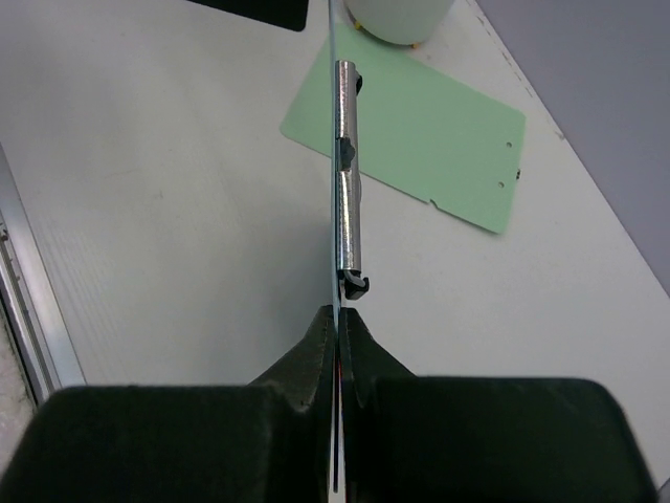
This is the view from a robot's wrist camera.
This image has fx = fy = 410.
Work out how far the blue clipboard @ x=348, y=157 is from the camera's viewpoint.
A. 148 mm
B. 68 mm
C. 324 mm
A

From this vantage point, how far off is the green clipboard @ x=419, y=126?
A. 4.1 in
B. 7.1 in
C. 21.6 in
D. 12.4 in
C

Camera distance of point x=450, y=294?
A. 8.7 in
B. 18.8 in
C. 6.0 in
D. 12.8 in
B

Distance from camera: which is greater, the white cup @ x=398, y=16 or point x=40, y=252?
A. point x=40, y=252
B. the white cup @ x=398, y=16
B

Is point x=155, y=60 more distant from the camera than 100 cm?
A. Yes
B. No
B

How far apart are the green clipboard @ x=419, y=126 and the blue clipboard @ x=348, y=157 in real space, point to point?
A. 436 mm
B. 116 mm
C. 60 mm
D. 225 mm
A

